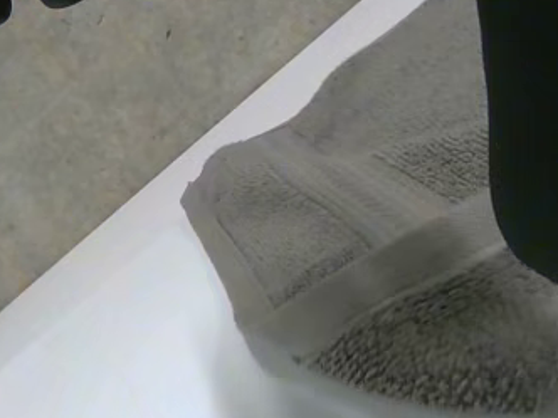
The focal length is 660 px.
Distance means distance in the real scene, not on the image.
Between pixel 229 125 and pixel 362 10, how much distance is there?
172mm

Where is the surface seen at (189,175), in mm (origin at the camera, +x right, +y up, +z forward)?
(-82, 31, 595)

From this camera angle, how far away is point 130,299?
0.47 m

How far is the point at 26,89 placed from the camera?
598mm

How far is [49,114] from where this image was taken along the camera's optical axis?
0.61 metres

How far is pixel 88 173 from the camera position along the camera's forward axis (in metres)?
0.64

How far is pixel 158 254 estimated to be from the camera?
1.623 ft

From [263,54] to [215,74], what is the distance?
0.170 ft

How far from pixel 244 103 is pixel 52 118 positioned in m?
0.19

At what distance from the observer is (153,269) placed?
48.1cm

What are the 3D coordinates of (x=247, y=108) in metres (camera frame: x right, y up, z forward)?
(-0.031, 0.098, 0.637)

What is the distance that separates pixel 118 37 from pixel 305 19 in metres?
0.19

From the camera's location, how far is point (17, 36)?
58.2 cm

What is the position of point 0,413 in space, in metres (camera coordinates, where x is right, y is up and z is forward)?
(-0.197, -0.145, 0.468)

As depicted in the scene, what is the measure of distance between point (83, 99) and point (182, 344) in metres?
0.33

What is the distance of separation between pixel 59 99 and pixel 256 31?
0.666 feet

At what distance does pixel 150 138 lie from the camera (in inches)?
25.34

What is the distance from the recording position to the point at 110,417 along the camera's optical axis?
0.38 meters
